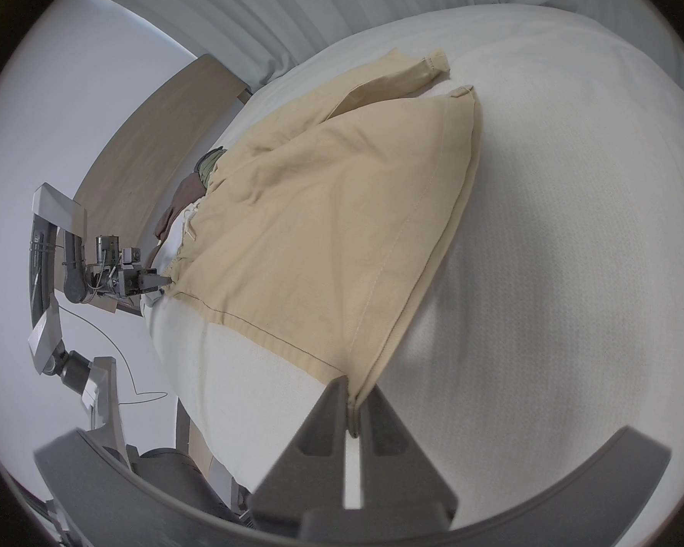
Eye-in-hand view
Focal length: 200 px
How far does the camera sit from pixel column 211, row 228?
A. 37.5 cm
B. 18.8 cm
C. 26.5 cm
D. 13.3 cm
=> C. 26.5 cm
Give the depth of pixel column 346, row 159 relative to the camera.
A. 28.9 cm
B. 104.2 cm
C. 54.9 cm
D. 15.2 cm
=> D. 15.2 cm
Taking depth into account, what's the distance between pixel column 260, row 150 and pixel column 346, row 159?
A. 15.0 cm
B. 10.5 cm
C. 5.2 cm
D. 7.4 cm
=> A. 15.0 cm
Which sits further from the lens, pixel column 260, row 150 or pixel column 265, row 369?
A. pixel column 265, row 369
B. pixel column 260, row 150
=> B. pixel column 260, row 150
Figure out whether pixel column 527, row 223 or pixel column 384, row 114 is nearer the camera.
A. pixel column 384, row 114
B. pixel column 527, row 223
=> B. pixel column 527, row 223
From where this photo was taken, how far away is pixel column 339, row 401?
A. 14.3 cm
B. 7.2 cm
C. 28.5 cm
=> B. 7.2 cm
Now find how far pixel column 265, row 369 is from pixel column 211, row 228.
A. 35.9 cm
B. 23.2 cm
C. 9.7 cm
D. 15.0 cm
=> B. 23.2 cm
